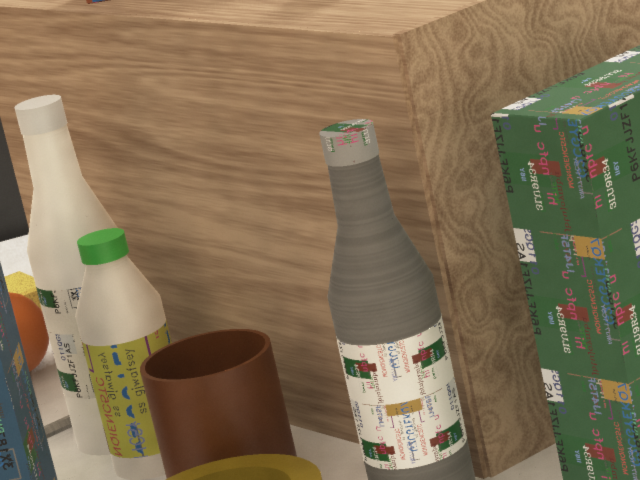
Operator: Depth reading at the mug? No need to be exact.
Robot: ~1.5 m
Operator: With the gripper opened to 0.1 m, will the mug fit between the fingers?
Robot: yes
